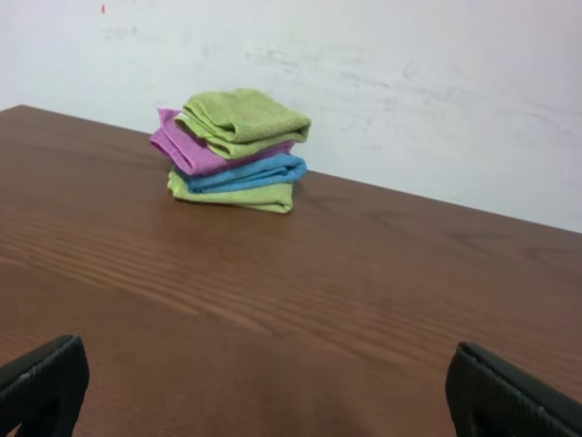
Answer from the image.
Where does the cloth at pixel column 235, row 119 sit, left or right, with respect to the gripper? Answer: Left, judging by the image.
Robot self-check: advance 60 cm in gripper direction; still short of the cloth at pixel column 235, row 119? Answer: No.
